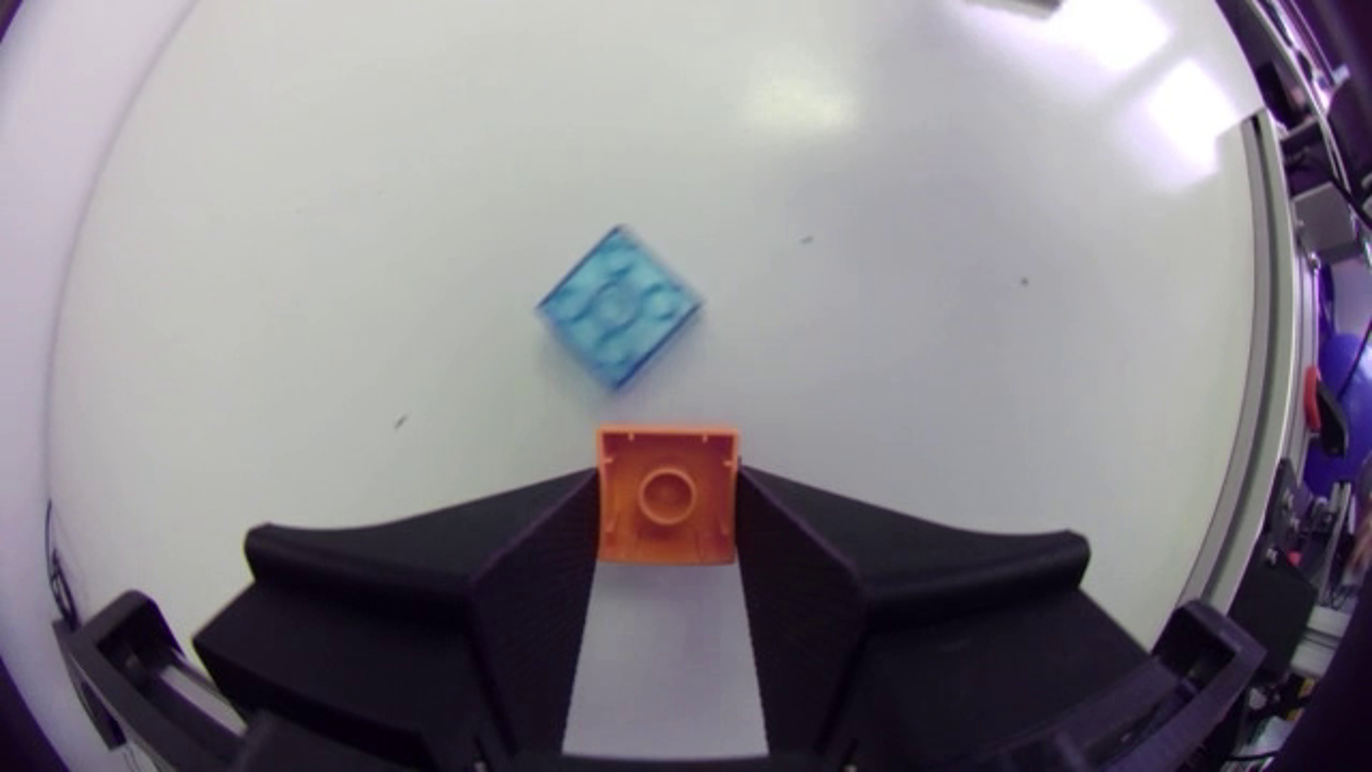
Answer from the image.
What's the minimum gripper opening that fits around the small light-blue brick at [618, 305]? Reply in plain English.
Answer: Somewhere near 33 mm.
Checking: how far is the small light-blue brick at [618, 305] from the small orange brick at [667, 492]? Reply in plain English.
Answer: Looks like 47 mm.
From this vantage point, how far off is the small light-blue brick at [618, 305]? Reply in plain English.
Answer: 122 mm, roughly.
